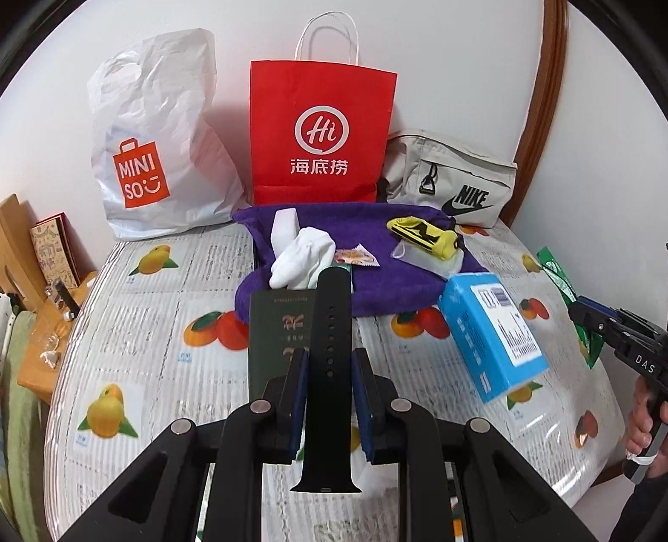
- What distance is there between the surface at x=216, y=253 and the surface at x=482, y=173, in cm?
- 53.7 cm
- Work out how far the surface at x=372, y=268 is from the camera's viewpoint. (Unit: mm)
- 373 mm
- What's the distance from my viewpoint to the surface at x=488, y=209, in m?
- 0.507 m
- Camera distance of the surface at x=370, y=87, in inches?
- 13.2 in
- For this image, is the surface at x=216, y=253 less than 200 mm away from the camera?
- no
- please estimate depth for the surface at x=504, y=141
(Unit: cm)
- 56.3 cm
